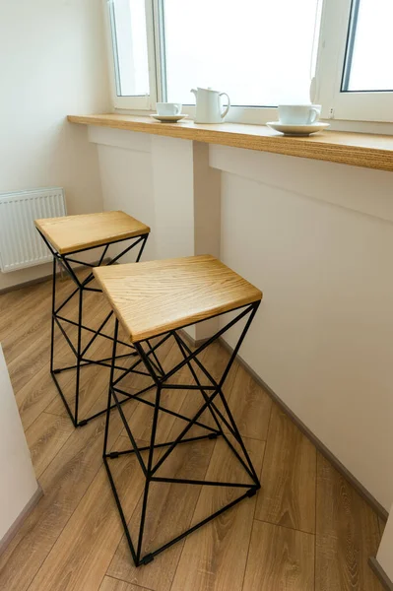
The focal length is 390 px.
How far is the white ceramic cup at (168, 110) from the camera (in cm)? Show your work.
Edges: (155, 109), (182, 109)
True span ≈ 11.4 cm
Span in pixels = 182 − 155 = 27 px
Depth = focal length × true span ÷ span in pixels = 390 × 11.4 ÷ 27 = 164.7 cm
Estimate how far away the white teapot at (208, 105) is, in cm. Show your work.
Edges: (195, 105), (230, 105)
True span ≈ 13.9 cm
Span in pixels = 230 − 195 = 35 px
Depth = focal length × true span ÷ span in pixels = 390 × 13.9 ÷ 35 = 154.9 cm
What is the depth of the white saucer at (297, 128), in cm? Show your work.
Edges: (267, 126), (329, 126)
True span ≈ 16.4 cm
Span in pixels = 329 − 267 = 62 px
Depth = focal length × true span ÷ span in pixels = 390 × 16.4 ÷ 62 = 103.2 cm
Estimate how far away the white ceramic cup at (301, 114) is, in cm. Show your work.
Edges: (278, 115), (320, 114)
True span ≈ 11.1 cm
Span in pixels = √((320 − 278)² + (115 − 114)²) = 42 px
Depth = focal length × true span ÷ span in pixels = 390 × 11.1 ÷ 42 = 103.1 cm
